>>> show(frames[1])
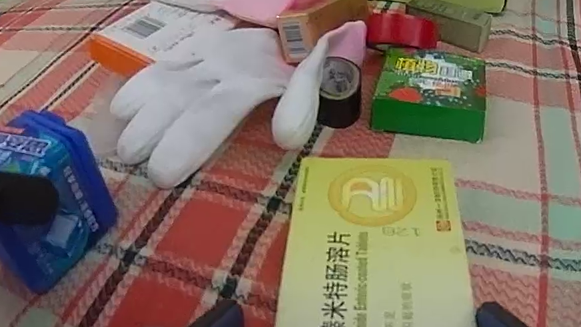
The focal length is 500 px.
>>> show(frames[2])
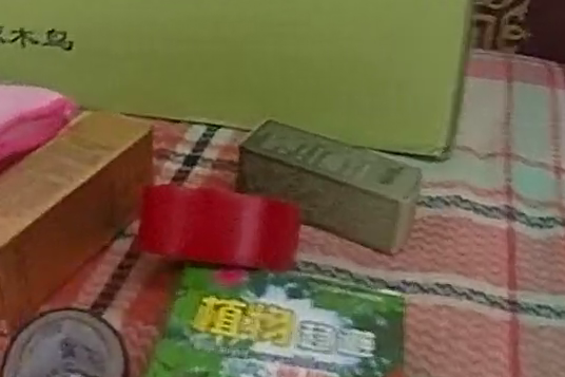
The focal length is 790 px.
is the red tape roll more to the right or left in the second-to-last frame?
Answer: right
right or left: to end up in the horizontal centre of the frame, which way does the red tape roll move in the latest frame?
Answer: right
